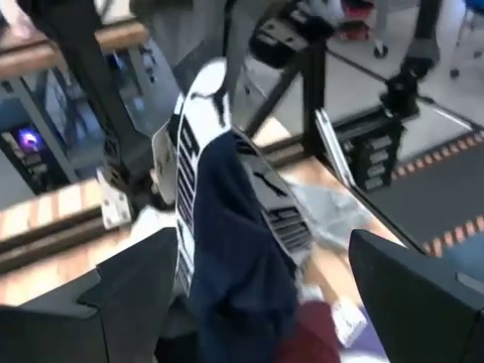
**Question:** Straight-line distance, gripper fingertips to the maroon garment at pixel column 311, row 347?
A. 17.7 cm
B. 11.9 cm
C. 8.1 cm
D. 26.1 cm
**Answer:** D.

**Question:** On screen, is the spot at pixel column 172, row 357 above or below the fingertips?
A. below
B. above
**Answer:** A.

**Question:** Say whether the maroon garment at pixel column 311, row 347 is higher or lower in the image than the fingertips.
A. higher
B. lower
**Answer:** B.

